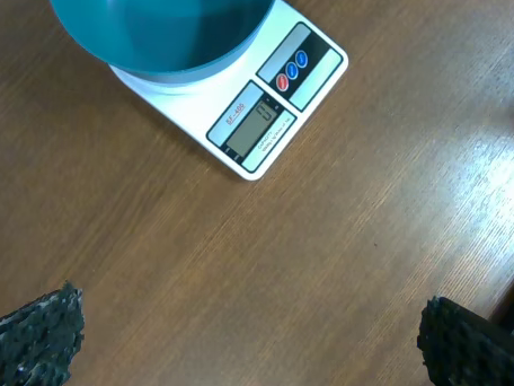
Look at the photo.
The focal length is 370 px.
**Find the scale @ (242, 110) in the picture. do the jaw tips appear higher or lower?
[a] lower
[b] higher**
[a] lower

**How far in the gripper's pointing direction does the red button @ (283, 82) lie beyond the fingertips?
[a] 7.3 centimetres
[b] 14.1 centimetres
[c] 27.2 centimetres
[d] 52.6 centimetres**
[c] 27.2 centimetres

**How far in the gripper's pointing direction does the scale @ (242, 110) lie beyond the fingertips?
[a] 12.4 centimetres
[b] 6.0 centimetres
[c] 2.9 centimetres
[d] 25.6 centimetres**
[d] 25.6 centimetres

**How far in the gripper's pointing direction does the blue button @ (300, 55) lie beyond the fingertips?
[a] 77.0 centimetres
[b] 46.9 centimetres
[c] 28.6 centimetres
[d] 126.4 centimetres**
[c] 28.6 centimetres

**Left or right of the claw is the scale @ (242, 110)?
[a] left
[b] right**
[a] left

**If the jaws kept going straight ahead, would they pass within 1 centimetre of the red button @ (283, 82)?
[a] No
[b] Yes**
[a] No

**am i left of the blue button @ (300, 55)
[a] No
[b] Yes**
[b] Yes

